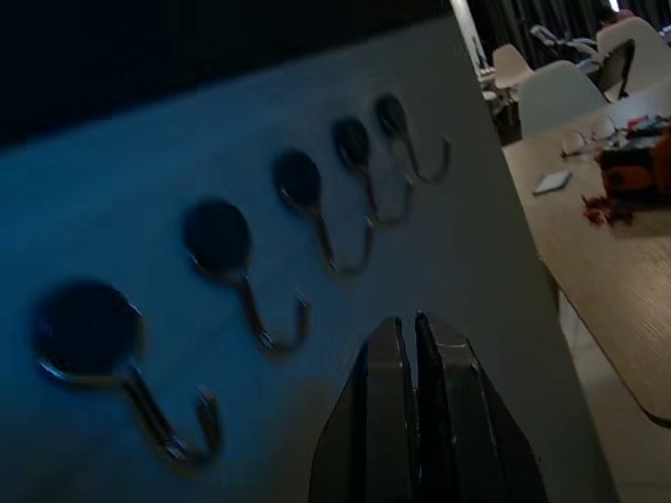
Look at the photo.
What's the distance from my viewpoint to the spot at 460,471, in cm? 7.0 cm
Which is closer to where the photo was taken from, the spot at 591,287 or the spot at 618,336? the spot at 618,336
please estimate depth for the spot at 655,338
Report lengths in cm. 47.9 cm
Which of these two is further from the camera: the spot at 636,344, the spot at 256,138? the spot at 636,344
